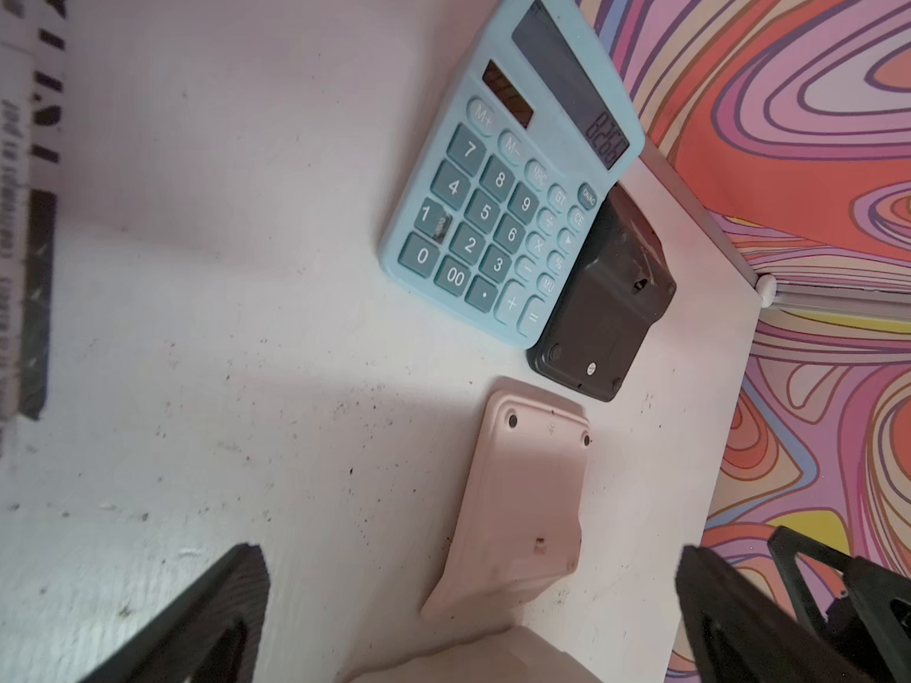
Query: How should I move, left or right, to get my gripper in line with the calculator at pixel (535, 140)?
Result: Right!
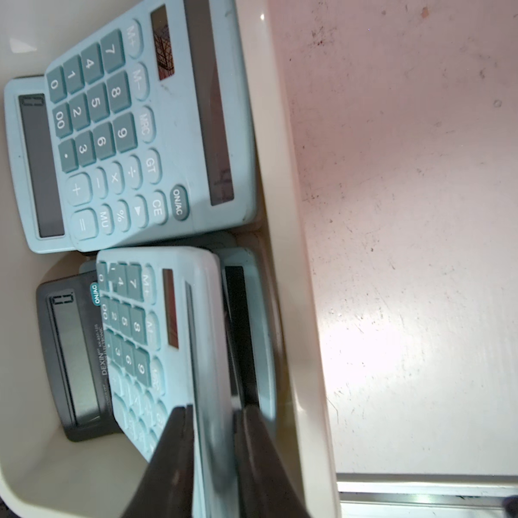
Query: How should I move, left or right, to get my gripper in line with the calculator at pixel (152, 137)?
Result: Left!
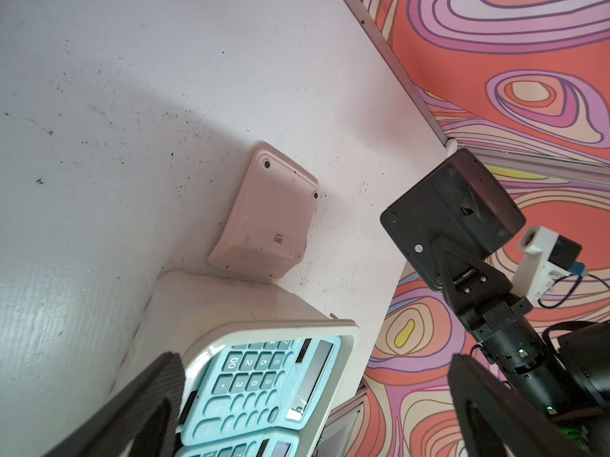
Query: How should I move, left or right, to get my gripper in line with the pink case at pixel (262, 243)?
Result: Left!
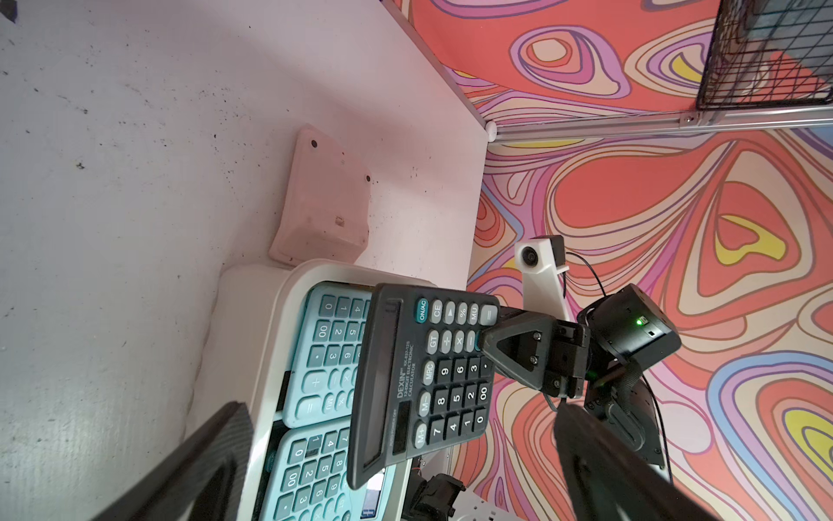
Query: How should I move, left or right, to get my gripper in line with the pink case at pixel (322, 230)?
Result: Left!
